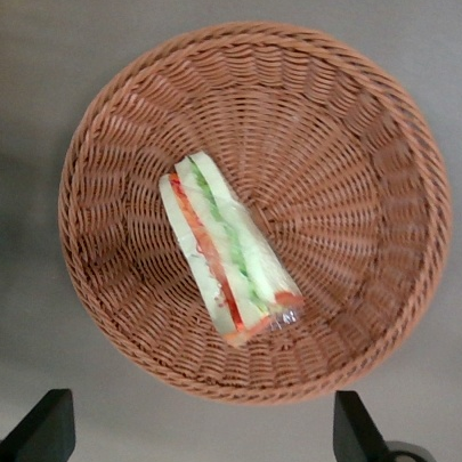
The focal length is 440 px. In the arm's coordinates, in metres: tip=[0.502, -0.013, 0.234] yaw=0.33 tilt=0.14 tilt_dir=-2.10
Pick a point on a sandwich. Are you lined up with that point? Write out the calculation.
Sandwich: at (229, 250)
Going straight down, the gripper lands at: (240, 288)
Gap right in the image ≈ -0.009 m
Gap up in the image ≈ 0.020 m
Image right, in the arm's axes = (cos(yaw), sin(yaw)) = (cos(0.33), sin(0.33)) = (0.946, 0.324)
Image up, in the arm's axes = (-sin(yaw), cos(yaw)) = (-0.324, 0.946)
Move = gap right × image right + gap up × image up = -0.009 × (0.946, 0.324) + 0.020 × (-0.324, 0.946) = (-0.015, 0.016) m
Goal = tip + move = (0.502, -0.013) + (-0.015, 0.016) = (0.487, 0.003) m
Distance to move = √((-0.015)² + 0.016²) = 0.022 m
Lined up (within 0.02 m)? 0.022 ≥ 0.02, so no
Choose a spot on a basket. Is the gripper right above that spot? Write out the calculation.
Basket: at (373, 156)
Going straight down, the gripper lands at: (240, 288)
Gap right in the image ≈ 0.095 m
Gap up in the image ≈ 0.077 m
Image right, in the arm's axes = (cos(yaw), sin(yaw)) = (cos(0.33), sin(0.33)) = (0.946, 0.324)
Image up, in the arm's axes = (-sin(yaw), cos(yaw)) = (-0.324, 0.946)
Move = gap right × image right + gap up × image up = 0.095 × (0.946, 0.324) + 0.077 × (-0.324, 0.946) = (0.065, 0.104) m
Goal = tip + move = (0.502, -0.013) + (0.065, 0.104) = (0.567, 0.091) m
Distance to move = √(0.065² + 0.104²) = 0.123 m
Lined up (within 0.02 m)? 0.123 ≥ 0.02, so no
